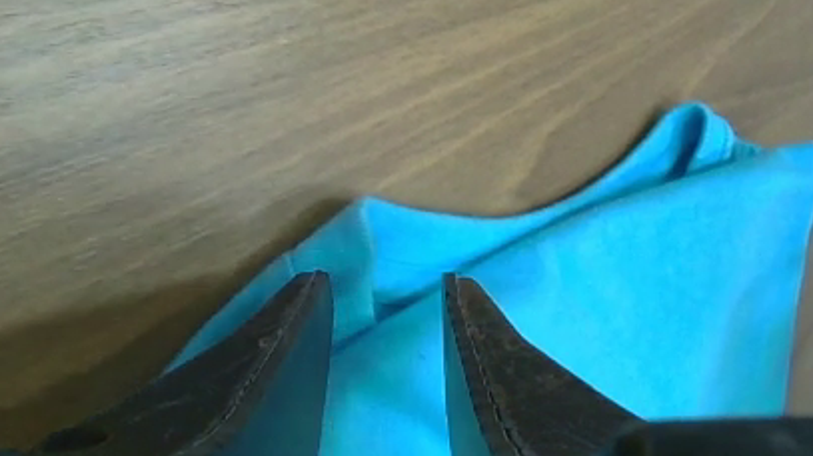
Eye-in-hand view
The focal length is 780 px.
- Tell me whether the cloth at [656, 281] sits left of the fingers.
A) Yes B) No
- B
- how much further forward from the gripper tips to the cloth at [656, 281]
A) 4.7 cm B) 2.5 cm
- A
